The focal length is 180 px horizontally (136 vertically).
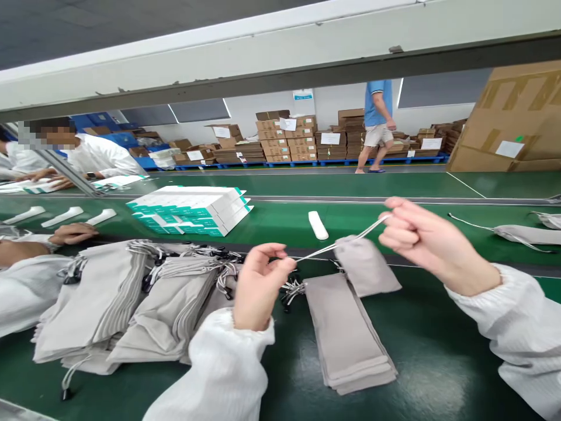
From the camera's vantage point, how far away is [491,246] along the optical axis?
41.4 centimetres

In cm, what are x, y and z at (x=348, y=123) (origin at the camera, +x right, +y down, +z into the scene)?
(115.7, -197.8, 300.2)

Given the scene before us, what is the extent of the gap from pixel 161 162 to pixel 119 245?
5.070 m

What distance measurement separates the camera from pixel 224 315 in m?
0.238

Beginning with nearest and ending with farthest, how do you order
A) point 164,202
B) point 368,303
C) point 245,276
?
point 245,276 < point 368,303 < point 164,202

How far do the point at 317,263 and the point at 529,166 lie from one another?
1.161m

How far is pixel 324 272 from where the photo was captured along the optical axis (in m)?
0.420

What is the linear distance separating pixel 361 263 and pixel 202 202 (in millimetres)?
498

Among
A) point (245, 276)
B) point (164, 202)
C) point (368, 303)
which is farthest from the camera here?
point (164, 202)

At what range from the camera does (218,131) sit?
393.5 centimetres

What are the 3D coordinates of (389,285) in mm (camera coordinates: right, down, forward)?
(176, 161, 272)

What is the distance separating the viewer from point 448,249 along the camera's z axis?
0.169m

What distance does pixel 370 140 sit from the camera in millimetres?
2180

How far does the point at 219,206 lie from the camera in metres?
0.593

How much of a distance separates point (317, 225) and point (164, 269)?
387 mm

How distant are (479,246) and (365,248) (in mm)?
498

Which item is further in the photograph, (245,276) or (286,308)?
(286,308)

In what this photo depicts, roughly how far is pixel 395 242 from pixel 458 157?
1426mm

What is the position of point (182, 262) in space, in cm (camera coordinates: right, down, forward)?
(-17.1, 12.4, 36.6)

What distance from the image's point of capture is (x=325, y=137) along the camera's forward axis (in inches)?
119.57

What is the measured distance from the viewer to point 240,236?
678mm
